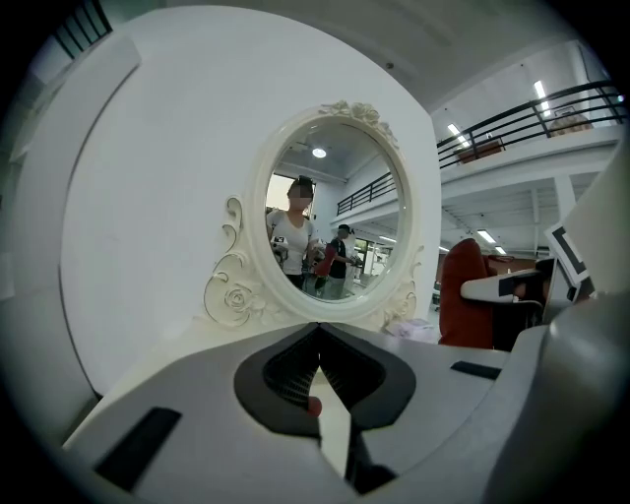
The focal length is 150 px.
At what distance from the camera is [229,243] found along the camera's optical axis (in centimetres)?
30.5

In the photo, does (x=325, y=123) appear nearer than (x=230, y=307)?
No

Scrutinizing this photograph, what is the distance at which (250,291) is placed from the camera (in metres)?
0.316

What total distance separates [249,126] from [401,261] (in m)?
0.592

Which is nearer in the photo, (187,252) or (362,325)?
(187,252)

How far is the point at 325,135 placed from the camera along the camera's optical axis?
0.388 m

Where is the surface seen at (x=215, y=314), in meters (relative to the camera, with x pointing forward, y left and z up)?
(0.295, 0.240, -0.154)

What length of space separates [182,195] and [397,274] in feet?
2.076

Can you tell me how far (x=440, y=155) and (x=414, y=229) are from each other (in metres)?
3.230

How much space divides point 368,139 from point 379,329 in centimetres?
64.7

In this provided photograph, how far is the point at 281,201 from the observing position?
1.171 ft

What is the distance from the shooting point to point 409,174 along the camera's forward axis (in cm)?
43.6

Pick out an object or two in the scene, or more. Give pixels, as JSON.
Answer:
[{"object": "mirror", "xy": [335, 236]}]

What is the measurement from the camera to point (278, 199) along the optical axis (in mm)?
351

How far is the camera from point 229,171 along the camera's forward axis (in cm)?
29.9

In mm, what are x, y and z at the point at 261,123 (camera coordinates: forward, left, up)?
(310, 146, 336)

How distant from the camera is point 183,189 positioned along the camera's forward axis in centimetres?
27.0

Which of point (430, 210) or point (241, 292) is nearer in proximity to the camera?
point (241, 292)
